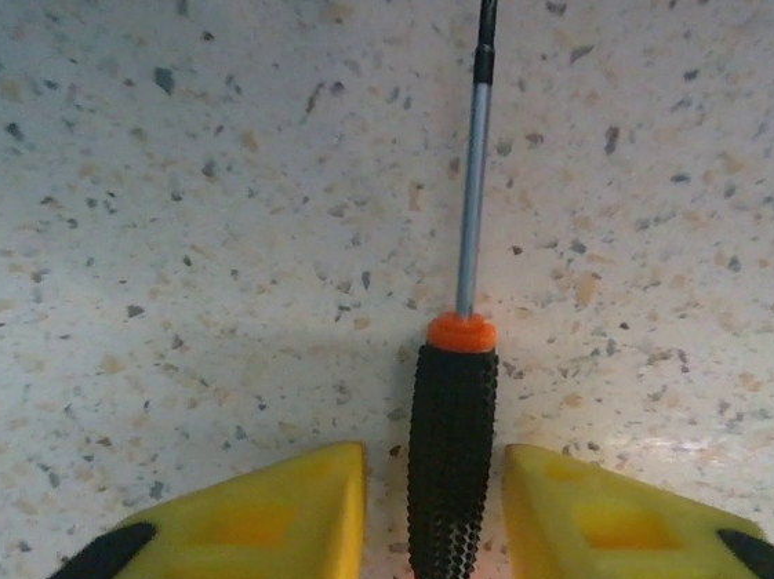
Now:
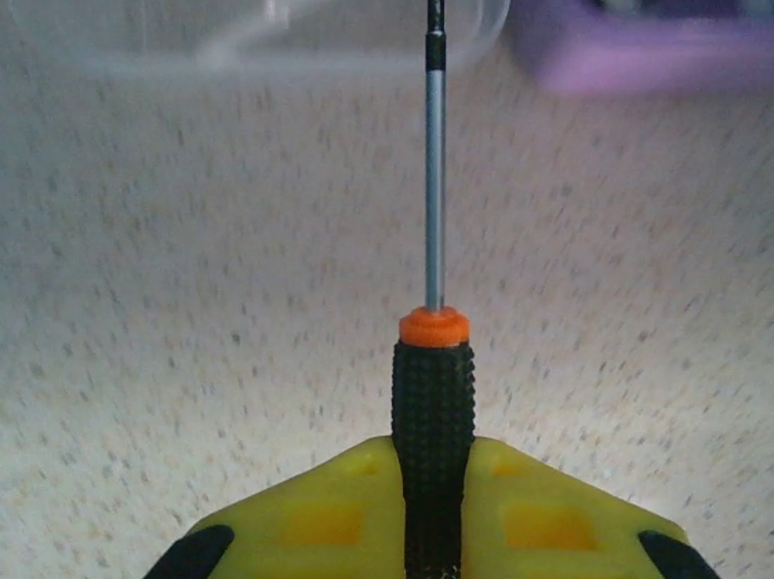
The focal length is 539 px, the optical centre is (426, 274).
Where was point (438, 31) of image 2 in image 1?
moved
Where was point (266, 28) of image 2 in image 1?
out of view
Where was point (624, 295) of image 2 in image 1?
out of view
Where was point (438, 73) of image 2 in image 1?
moved
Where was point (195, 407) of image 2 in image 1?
[74, 243]
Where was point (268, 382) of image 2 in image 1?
[240, 199]
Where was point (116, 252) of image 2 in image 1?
out of view
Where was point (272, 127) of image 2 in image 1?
out of view
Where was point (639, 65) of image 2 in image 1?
out of view
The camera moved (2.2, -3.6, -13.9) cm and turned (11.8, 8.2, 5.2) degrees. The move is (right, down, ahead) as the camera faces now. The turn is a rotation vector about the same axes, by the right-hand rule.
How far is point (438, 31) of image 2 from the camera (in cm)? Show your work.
Same point in image 1: it moved, so can't triangulate
Depth by eye ≈ 8.3 cm
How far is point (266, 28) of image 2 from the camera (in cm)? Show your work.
Same point in image 1: out of view, so can't triangulate
Depth by eye ≈ 22.6 cm
